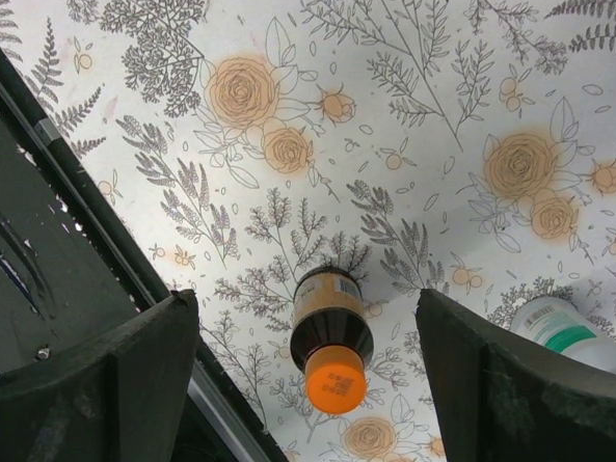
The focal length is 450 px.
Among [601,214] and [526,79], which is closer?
[526,79]

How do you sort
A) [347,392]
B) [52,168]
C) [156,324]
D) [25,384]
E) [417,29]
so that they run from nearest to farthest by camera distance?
[25,384] → [156,324] → [347,392] → [417,29] → [52,168]

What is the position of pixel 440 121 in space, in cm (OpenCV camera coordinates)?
(7.8, -6.4, 26.5)

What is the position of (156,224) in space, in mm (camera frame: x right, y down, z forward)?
(-96, -4, 285)

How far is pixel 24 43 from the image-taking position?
0.25 meters

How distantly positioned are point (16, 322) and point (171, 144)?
165 mm

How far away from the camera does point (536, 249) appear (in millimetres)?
288

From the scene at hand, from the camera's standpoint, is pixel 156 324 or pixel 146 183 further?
pixel 146 183

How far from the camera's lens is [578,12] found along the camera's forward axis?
0.812 ft

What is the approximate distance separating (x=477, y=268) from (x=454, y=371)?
0.20 meters

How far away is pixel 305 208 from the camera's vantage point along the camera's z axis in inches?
11.07

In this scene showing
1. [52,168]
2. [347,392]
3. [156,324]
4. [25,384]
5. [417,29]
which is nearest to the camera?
[25,384]

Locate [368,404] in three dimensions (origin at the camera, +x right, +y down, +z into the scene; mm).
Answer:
(44, 126, 323)

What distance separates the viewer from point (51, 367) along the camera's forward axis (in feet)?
0.27

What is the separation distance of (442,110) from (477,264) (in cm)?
10.1

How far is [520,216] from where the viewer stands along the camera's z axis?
28.1 centimetres

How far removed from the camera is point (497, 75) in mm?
257

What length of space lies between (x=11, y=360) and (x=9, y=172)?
0.13 meters

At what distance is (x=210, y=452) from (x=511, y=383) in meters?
0.29

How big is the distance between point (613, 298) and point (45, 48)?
1.267ft

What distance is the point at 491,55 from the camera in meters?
0.25

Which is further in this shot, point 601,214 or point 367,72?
point 601,214

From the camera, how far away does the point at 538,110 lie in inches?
10.34
